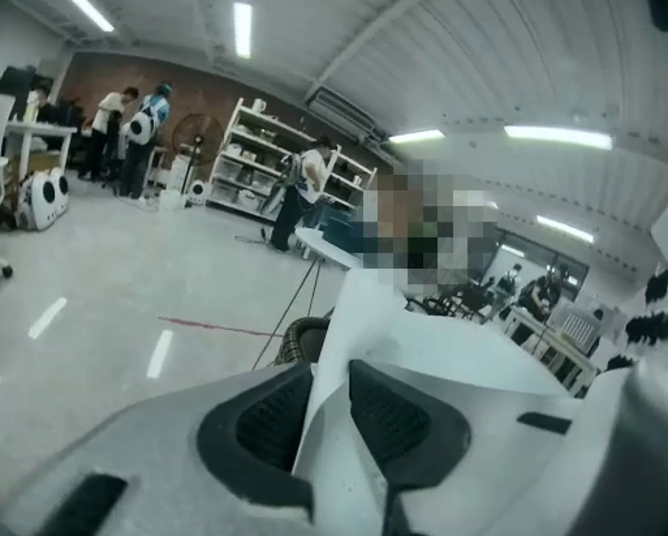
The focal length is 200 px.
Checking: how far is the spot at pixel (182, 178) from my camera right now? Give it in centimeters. 271.2cm.
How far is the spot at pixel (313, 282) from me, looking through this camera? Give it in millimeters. 2129mm.
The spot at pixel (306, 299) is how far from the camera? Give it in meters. 1.742m.
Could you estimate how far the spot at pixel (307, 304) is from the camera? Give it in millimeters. 1664mm.
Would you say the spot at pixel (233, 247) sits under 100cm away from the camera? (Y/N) N.
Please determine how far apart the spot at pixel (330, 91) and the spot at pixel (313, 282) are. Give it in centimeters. 336.6cm.
